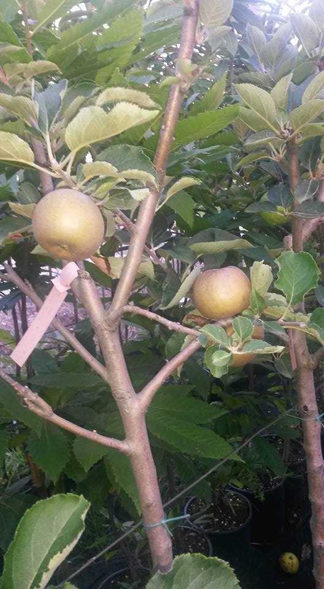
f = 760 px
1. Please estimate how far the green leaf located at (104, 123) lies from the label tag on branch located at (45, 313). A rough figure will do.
21cm.
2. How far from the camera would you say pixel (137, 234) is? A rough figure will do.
77cm.
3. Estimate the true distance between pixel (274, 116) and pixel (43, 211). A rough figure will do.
30cm.
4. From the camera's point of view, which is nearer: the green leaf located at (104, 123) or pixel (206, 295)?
The green leaf located at (104, 123).
